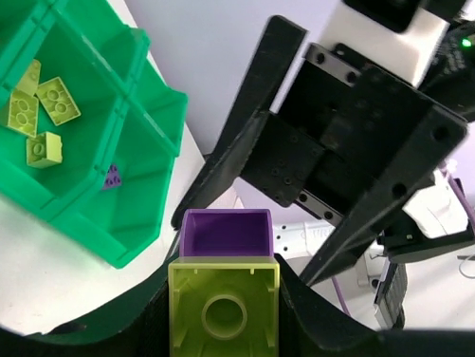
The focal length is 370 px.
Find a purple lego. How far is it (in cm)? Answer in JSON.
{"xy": [211, 232], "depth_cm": 12.8}
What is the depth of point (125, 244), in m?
0.476
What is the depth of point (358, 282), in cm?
102.7
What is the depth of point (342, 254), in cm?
19.5
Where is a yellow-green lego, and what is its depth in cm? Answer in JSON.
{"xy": [58, 102], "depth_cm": 42.7}
